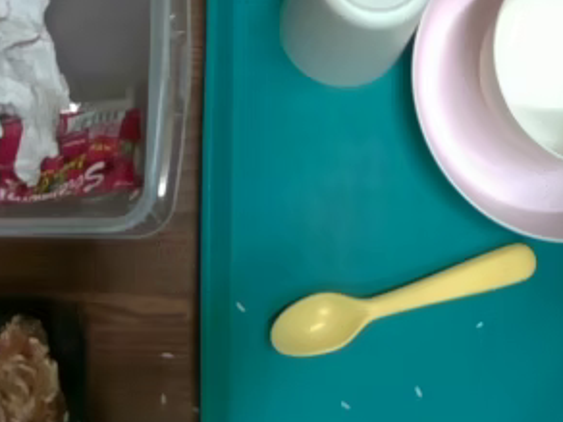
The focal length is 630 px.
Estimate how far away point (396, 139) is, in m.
0.368
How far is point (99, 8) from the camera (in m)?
0.349
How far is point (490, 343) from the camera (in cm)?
37.1
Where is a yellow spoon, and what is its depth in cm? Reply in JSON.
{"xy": [324, 320], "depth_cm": 35.0}
